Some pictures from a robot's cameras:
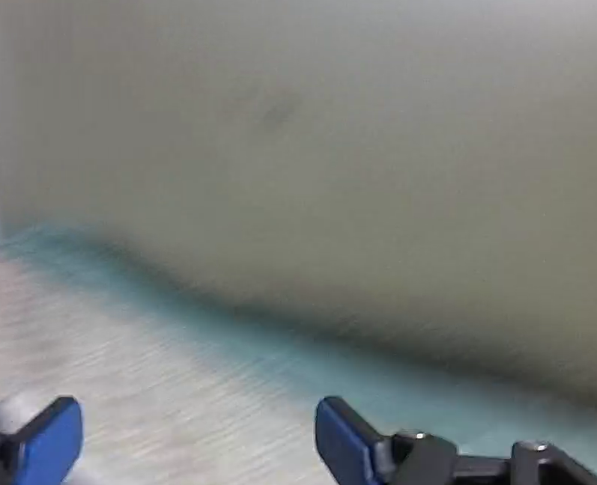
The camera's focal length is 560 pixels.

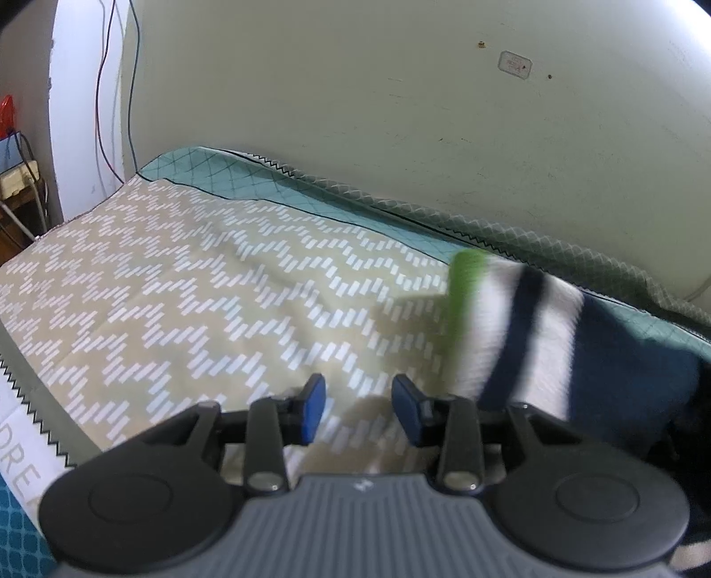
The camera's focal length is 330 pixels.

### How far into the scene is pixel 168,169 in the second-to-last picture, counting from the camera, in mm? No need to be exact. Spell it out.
six hundred ten millimetres

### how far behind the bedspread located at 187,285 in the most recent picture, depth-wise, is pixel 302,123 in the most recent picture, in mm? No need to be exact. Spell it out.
one hundred thirty-three millimetres

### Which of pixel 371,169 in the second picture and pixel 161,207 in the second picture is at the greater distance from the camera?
pixel 371,169 in the second picture

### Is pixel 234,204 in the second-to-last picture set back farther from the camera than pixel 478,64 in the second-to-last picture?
yep

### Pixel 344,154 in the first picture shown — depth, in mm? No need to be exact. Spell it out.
four hundred ninety-eight millimetres

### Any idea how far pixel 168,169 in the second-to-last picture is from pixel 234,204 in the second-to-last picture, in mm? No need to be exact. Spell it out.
ninety-three millimetres

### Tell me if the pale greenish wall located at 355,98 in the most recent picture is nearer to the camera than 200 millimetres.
nope

